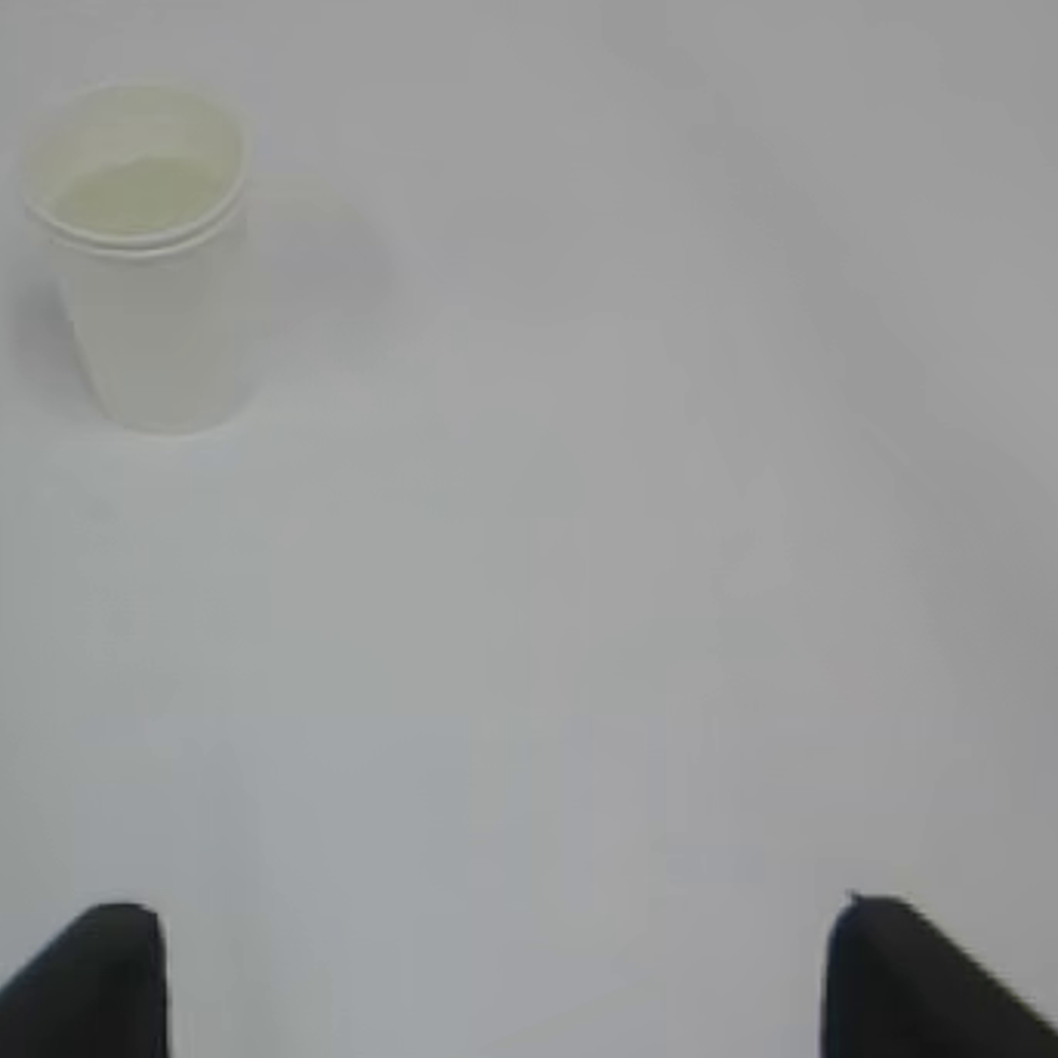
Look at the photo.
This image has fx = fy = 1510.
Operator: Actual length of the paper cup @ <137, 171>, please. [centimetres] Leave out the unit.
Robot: 10.2
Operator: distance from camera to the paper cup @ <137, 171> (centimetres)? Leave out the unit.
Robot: 46.0
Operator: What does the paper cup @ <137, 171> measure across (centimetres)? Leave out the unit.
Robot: 5.4
